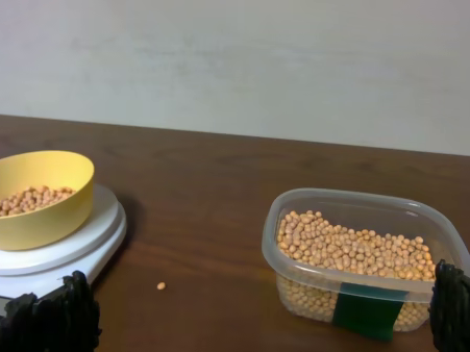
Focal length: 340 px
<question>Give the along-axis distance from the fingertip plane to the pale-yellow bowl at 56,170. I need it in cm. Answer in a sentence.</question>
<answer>The axial distance from the jaws to the pale-yellow bowl at 56,170 is 25.6 centimeters.</answer>
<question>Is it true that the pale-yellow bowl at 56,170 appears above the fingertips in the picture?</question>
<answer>Yes.</answer>
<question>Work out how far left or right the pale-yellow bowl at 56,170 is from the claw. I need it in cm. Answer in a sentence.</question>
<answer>The lateral move that lines the hand up with the pale-yellow bowl at 56,170 is 21.2 centimeters left.</answer>
